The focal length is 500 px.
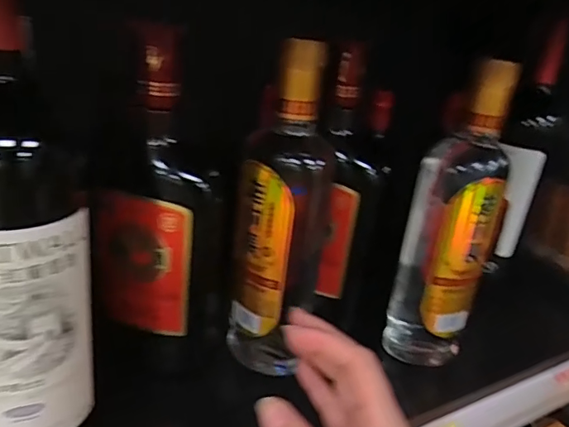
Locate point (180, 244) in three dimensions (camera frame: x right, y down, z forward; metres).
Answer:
(-0.071, 0.021, 0.339)

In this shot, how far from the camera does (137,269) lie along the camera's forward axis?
35.3 cm

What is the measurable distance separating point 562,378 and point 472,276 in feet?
0.469

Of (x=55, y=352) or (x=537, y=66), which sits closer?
(x=55, y=352)

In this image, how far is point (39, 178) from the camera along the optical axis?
247 mm

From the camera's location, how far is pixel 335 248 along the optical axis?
430mm

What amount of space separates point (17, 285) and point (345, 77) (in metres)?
0.277

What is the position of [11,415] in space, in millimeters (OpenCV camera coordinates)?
(-147, 109, 269)

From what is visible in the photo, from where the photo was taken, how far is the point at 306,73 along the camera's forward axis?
1.085 feet

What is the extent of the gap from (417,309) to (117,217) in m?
0.249

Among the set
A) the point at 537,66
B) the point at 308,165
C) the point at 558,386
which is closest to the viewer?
the point at 308,165

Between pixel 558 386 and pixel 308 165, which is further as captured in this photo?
pixel 558 386

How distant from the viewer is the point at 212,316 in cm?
37.9

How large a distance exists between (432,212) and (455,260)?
0.042m

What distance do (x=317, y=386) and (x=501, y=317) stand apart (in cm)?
31.5

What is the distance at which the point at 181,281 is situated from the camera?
13.79 inches

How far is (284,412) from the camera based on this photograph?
25.9 cm

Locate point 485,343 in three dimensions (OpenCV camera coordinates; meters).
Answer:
(0.229, 0.148, 0.570)

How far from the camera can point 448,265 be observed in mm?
396

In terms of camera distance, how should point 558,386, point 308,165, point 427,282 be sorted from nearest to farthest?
point 308,165
point 427,282
point 558,386

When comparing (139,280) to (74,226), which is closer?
(74,226)

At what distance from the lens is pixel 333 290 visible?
0.441 meters

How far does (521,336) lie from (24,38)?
52.5 centimetres
